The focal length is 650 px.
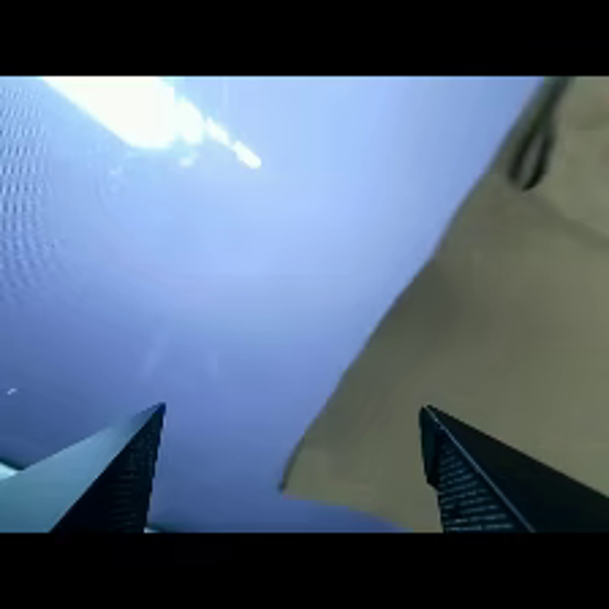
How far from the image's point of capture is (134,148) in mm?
231

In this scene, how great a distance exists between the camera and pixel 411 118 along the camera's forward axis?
0.236m

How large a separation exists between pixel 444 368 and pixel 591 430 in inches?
3.24

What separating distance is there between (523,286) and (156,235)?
150 mm

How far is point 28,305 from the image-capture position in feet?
0.825

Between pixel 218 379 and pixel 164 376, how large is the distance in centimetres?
2.2

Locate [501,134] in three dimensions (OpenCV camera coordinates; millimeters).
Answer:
(81, -67, 243)

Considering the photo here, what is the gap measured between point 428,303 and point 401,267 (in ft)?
0.067

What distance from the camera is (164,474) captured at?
0.951 feet

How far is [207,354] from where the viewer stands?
268mm

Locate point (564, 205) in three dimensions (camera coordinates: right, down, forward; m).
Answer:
(0.110, -0.043, 0.257)

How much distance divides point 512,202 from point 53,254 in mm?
177

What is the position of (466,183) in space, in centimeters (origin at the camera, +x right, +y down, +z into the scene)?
(6.9, -5.0, 24.9)

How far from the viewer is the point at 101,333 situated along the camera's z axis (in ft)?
0.851

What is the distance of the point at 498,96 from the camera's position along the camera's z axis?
0.776 feet

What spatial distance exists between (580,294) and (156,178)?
0.589 feet

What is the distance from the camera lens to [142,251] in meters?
0.247

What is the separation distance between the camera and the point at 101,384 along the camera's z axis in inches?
10.58
